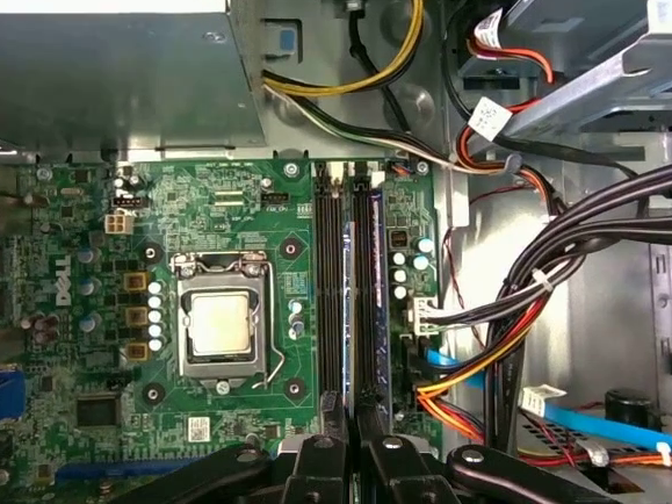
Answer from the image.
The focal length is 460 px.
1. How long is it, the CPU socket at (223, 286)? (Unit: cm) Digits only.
6.7
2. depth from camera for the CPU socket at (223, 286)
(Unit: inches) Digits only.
9.6
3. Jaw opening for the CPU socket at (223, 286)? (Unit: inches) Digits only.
1.8
